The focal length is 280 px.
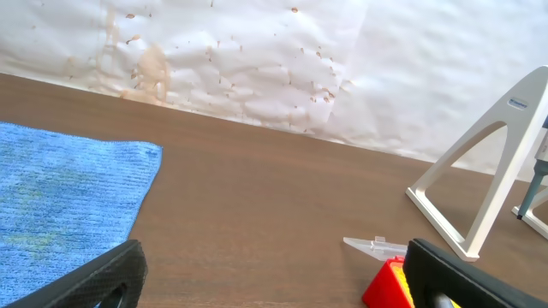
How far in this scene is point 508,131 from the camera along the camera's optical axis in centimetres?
38.4

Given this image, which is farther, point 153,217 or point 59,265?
point 153,217

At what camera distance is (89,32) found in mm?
508

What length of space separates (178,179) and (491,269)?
48.6 cm

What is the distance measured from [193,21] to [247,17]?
0.101 m

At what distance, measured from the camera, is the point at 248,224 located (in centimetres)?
35.6

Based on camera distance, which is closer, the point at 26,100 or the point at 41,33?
the point at 26,100

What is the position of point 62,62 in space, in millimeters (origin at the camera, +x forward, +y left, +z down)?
(524, 392, -177)

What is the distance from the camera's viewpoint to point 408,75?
0.630 m

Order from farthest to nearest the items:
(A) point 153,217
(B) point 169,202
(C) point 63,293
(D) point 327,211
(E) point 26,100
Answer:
(E) point 26,100 > (D) point 327,211 > (B) point 169,202 > (A) point 153,217 > (C) point 63,293

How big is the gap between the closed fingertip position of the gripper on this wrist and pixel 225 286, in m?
0.203

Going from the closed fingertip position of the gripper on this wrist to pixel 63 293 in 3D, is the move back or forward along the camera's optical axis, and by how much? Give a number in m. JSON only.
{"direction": "back", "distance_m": 0.031}

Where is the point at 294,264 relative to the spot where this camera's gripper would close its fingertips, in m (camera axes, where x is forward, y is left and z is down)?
(0.223, -0.030, 0.091)

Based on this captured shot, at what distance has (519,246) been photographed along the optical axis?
0.497m

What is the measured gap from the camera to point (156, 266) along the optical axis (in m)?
0.269

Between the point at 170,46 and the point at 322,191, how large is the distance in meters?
0.397

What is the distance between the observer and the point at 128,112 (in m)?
0.518

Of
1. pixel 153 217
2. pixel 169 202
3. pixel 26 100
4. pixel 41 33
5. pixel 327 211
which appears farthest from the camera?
pixel 41 33

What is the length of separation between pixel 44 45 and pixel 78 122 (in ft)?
0.648

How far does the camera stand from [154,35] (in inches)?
20.66

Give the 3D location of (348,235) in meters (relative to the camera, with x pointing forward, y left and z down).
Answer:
(0.391, -0.114, 0.114)

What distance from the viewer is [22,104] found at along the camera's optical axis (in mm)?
440

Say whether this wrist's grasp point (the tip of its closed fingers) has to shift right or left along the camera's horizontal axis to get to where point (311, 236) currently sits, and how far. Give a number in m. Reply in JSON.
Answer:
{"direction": "right", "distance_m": 0.057}

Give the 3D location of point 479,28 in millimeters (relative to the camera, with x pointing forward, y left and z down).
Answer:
(602, -463, -277)

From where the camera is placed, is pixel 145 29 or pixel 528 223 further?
pixel 528 223

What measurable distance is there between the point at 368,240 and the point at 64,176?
40.3 cm

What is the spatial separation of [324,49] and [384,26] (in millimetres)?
132
